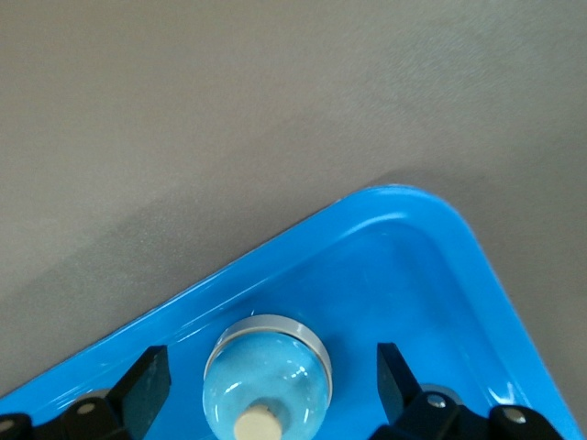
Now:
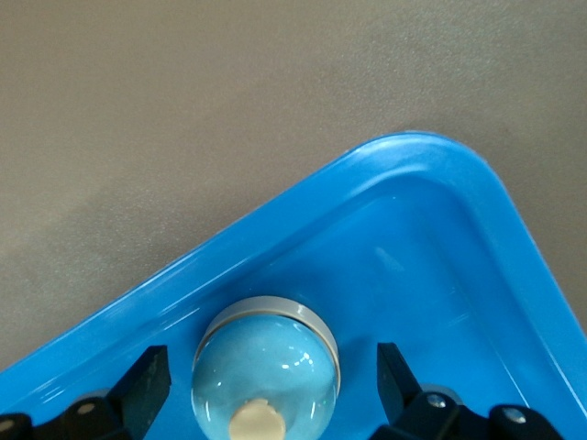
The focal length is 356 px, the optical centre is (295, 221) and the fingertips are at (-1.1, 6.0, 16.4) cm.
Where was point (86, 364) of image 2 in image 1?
[115, 369]
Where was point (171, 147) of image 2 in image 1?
[190, 183]
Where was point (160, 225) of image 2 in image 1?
[179, 250]
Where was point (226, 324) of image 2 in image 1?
[234, 339]
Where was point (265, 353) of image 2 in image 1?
[266, 365]
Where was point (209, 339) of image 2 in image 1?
[219, 351]
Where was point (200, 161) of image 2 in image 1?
[215, 197]
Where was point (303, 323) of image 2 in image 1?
[300, 340]
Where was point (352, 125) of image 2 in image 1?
[348, 169]
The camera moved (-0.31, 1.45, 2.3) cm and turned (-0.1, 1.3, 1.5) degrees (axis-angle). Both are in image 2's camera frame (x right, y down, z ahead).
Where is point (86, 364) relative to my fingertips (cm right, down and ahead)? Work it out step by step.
Same point in image 1: (115, 369)
Lens distortion: small
Without the rotation = (115, 369) rotated by (0.1, -1.3, -1.5) degrees = (109, 375)
Shift in x = 109 - 86 = 23 px
Pixels from centre = 109 - 295 = -186 px
Depth = (focal length * move right - pixels from centre * move ahead) / shift = (356 * (-0.31) - (-186) * 2.3) / 23 = (-110.36 - (-427.8)) / 23 = 317.44 / 23 = 13.8 cm
Right of the camera = (x - centre x) * depth / focal length = (86 - 295) * 13.8 / 356 = -8.1 cm
Down from the camera = (y - centre y) * depth / focal length = (364 - 221) * 13.8 / 356 = 5.5 cm
Offset = (right, down, depth) - fingertips = (-8.1, 5.5, 13.8) - (-1.1, 6.0, 16.4) = (-7.0, -0.5, -2.6) cm
Would the fingertips close on that exact spot? no
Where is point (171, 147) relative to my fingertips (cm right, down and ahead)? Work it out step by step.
Same point in image 1: (190, 183)
Lens distortion: small
Without the rotation = (190, 183) rotated by (0.1, -1.3, -1.5) degrees = (180, 185)
Shift in y = 185 - 147 = 38 px
Pixels from centre = 185 - 221 = -36 px
Depth = (focal length * move down - pixels from centre * move ahead) / shift = (356 * 1.45 - (-36) * 2.3) / 38 = (516.2 - (-82.8)) / 38 = 599 / 38 = 15.8 cm
Right of the camera = (x - centre x) * depth / focal length = (171 - 295) * 15.8 / 356 = -5.5 cm
Down from the camera = (y - centre y) * depth / focal length = (147 - 221) * 15.8 / 356 = -3.3 cm
Offset = (right, down, depth) - fingertips = (-5.5, -3.3, 15.8) - (-1.1, 6.0, 16.4) = (-4.4, -9.3, -0.6) cm
Would the fingertips close on that exact spot? no
